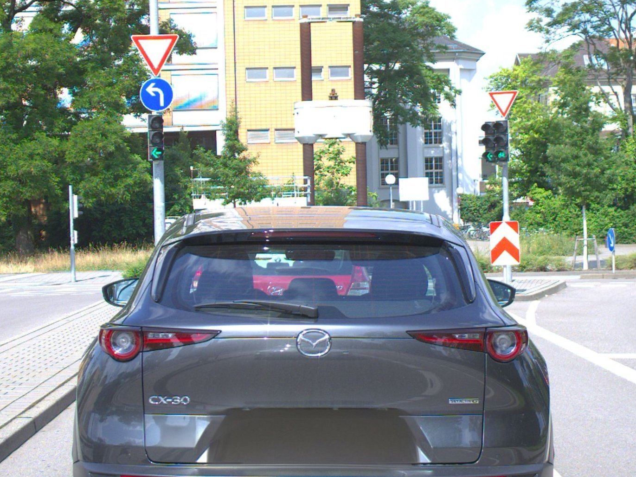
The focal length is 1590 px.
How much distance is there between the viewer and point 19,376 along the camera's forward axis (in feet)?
44.9

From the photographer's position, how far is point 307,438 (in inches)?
215

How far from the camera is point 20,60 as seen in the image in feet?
212

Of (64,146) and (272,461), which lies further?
(64,146)

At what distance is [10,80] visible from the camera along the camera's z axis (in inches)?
2550

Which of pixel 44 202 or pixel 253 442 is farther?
pixel 44 202

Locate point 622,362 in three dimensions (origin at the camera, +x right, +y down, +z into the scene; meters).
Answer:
(3.14, 1.27, 16.42)

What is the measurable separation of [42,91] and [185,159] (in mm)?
10638

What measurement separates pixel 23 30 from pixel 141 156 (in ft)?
23.9

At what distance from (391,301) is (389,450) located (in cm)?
84

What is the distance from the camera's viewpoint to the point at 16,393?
12283mm

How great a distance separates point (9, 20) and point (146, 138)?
14.1 metres

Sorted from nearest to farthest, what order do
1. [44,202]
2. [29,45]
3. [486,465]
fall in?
[486,465]
[29,45]
[44,202]

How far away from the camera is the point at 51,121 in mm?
66671

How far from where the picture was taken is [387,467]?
5.63 m

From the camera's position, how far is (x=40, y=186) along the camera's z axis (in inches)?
2575

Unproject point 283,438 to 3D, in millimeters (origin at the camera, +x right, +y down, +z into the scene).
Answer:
(-117, 683, 5461)

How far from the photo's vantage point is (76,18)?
75934 millimetres

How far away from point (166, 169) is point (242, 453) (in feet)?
228

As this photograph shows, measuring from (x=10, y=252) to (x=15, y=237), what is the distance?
9166 millimetres

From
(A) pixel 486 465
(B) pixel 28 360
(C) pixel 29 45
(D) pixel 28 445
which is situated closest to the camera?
(A) pixel 486 465

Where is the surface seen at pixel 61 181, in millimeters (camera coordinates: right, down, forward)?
(-10656, -2347, 65911)

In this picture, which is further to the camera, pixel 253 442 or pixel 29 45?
pixel 29 45
